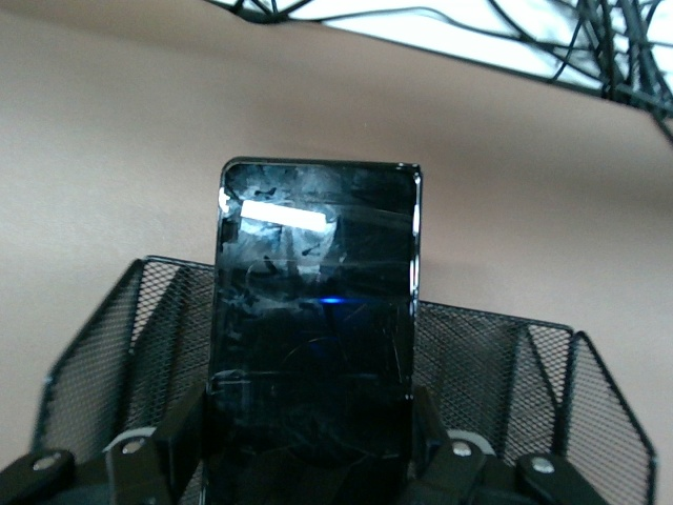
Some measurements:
Find the black phone. Give the pixel, then the depth in cm.
Answer:
x=314, y=347, 14 cm
